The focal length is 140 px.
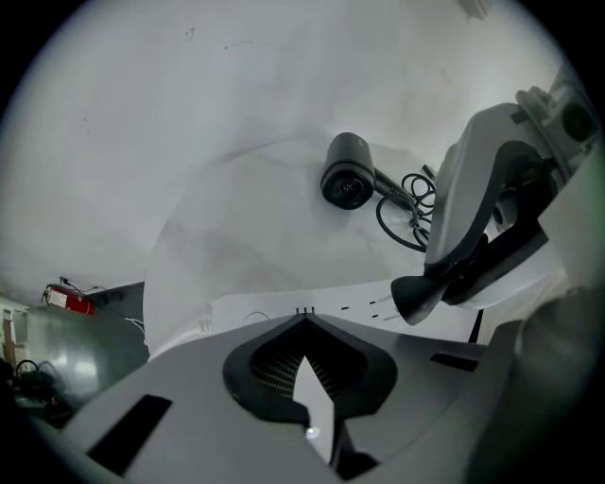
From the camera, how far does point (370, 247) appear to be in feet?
0.606

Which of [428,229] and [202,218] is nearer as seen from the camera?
[202,218]

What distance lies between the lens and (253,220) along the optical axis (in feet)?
0.584

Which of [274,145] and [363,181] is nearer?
[363,181]

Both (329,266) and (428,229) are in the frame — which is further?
(428,229)

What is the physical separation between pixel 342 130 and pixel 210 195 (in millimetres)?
316

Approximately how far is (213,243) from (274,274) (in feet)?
0.280

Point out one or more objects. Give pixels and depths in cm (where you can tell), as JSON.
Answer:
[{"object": "black hair dryer", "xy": [348, 175], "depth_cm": 15.5}, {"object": "white power strip", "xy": [274, 307]}]

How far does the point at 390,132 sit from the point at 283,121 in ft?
0.944

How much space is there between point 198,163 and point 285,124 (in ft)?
0.644

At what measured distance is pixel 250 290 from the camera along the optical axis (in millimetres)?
145

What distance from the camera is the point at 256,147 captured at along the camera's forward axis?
9.33 inches

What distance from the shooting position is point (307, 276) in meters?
0.160

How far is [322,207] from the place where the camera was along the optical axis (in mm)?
199

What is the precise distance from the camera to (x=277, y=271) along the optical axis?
0.518ft

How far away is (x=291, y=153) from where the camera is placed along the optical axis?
23.9 centimetres

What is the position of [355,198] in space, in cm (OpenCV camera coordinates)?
(6.7, -5.7, 17.6)

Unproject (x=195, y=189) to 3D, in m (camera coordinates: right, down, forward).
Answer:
(-0.168, -0.082, 0.182)
